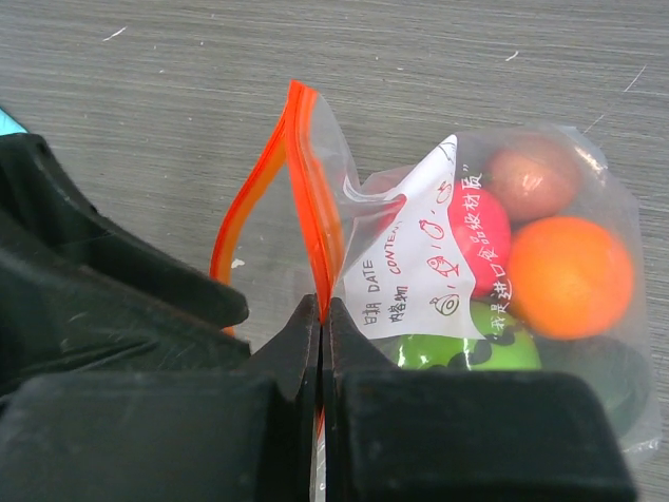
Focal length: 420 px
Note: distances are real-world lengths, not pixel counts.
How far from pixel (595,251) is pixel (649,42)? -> roughly 19.5 cm
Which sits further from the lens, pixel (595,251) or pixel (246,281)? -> pixel (246,281)
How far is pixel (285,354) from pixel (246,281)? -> roughly 23.7 cm
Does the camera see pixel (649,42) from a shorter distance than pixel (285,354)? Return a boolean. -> false
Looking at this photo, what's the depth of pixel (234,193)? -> roughly 33.3 cm
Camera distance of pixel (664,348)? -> roughly 28.7 cm
